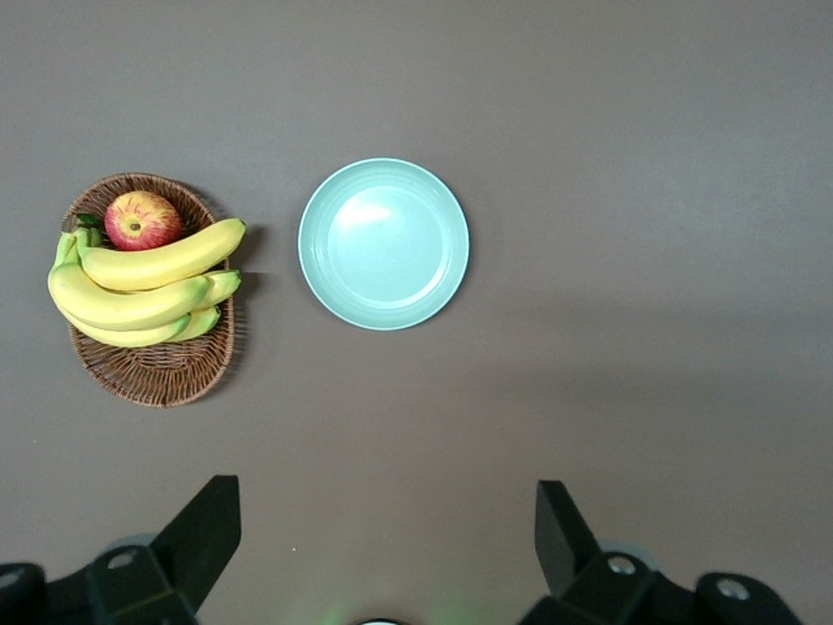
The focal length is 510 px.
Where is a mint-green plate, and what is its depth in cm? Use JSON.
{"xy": [384, 244], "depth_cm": 60.2}
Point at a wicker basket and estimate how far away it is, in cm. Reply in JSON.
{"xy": [158, 379], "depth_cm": 63.2}
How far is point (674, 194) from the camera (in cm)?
59.0
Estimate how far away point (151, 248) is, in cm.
55.1
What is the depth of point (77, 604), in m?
0.10
